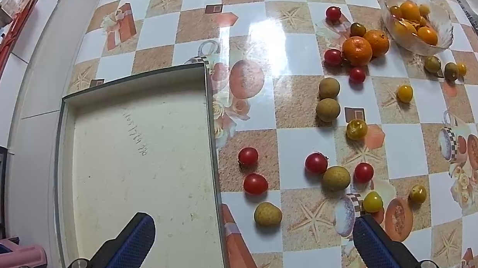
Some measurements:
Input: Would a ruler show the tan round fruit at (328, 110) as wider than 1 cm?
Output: yes
